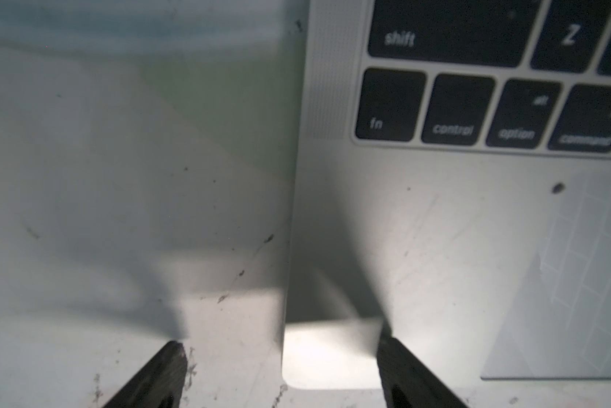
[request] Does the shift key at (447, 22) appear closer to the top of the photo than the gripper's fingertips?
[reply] yes
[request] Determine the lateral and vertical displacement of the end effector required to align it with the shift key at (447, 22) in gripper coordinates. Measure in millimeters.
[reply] right 39 millimeters; up 98 millimeters
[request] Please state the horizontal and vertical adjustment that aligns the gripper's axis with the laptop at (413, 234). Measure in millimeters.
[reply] right 43 millimeters; up 43 millimeters
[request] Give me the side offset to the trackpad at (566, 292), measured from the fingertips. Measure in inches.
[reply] right 4 inches
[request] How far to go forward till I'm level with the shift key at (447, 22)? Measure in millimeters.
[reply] approx. 8 millimeters
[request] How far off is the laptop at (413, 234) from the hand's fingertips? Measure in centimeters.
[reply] approx. 6 centimeters
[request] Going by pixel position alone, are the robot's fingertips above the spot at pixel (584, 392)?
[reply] yes
